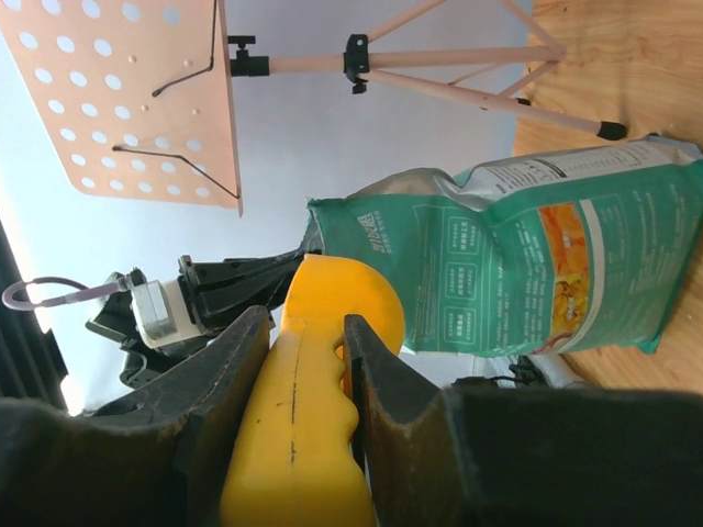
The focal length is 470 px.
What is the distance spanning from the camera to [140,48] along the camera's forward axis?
52.0 cm

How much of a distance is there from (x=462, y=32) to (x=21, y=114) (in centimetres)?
76.1

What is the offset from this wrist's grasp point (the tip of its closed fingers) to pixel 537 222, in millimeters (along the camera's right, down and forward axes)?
(165, -51, 241)

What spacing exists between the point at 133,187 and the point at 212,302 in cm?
36.5

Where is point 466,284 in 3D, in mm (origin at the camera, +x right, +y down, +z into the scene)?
(95, 18, 398)

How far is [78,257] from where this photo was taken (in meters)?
0.911

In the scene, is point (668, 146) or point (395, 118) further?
point (395, 118)

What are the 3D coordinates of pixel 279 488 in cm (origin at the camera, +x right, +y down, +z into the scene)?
(-1.1, 3.3, 6.9)

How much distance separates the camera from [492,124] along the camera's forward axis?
0.845 m

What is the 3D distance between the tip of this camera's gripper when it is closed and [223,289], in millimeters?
303

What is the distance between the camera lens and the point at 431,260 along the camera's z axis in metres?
0.394

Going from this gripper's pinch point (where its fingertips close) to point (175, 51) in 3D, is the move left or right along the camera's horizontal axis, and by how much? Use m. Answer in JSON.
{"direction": "left", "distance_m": 0.186}

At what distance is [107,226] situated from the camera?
34.78 inches

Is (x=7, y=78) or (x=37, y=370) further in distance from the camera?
(x=37, y=370)

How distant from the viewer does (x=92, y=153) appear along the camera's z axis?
640mm

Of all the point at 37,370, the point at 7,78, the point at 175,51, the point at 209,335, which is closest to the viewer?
the point at 209,335

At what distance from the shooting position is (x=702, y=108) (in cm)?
43.3

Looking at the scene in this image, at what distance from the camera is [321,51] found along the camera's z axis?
30.52 inches

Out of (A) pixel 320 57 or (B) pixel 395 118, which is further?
(B) pixel 395 118

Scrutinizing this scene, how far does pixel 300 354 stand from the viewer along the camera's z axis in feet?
0.369

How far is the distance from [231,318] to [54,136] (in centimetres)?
41.8

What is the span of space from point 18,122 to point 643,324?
0.960 meters

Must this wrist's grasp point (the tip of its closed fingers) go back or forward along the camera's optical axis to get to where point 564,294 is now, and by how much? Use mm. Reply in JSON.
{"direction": "forward", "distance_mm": 246}

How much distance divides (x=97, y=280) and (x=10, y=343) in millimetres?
2037

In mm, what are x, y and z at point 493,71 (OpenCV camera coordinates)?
(239, -324, 806)

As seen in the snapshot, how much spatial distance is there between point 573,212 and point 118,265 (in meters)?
0.842

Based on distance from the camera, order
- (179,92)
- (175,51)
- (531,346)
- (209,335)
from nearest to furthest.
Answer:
(531,346) → (209,335) → (175,51) → (179,92)
